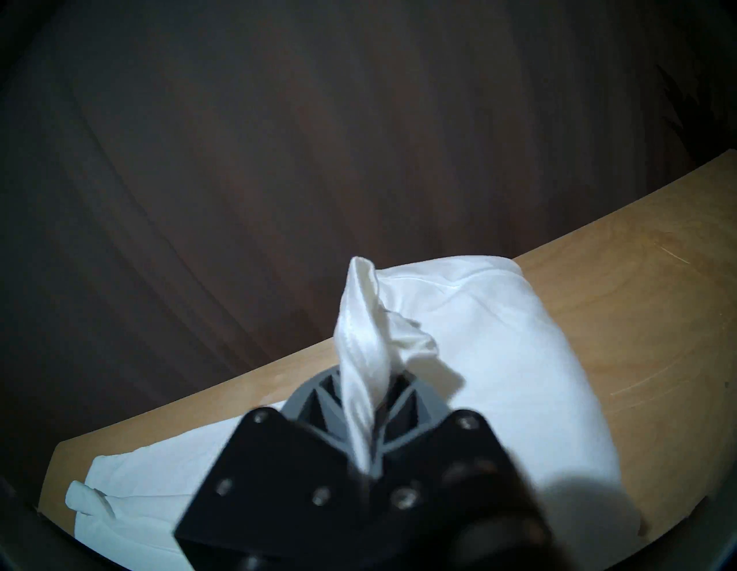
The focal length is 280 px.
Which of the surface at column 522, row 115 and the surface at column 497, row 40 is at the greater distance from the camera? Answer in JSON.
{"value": "surface at column 522, row 115"}
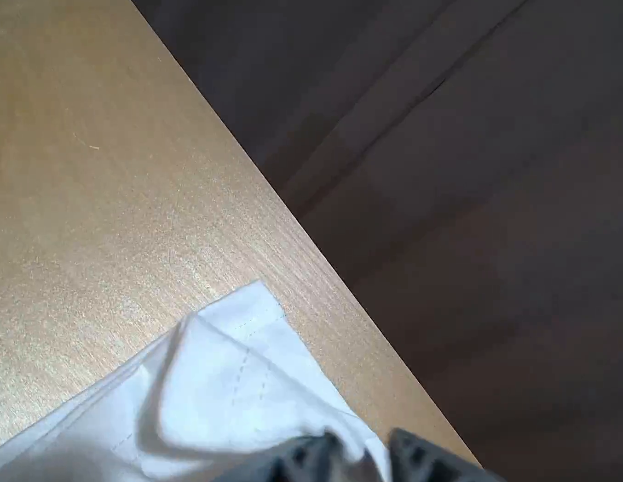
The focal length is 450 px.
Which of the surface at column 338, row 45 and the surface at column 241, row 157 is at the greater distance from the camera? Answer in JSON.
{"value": "surface at column 338, row 45"}
